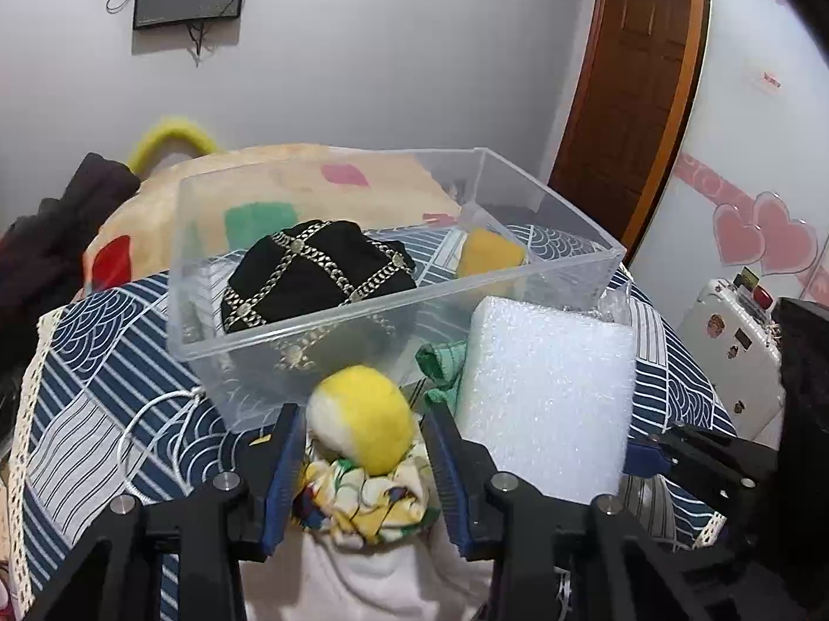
With y growing downward, would a filter keeping objects whose y is greater than the y of the yellow-and-white plush ball keep the yellow sponge?
No
A horizontal line sweeps up the photo from the bottom edge. Which of the colourful scrunchie or the yellow sponge does it touch first?
The colourful scrunchie
If the arm drove the camera straight at either of the yellow sponge or the yellow-and-white plush ball at the same speed, which would leave more time to stop before impact?
The yellow sponge
To switch this shot from landscape to portrait, suppose you rotate it a quarter turn to the left, counterclockwise. Would the yellow-and-white plush ball then sit below or above the yellow sponge?
Below
If the only one of the yellow-and-white plush ball and the yellow sponge left unmoved is the one nearest the lens, is the yellow sponge left unmoved?
No
To swap the yellow-and-white plush ball and the yellow sponge, which way should someone at the camera slide the yellow-and-white plush ball, left or right?
Right
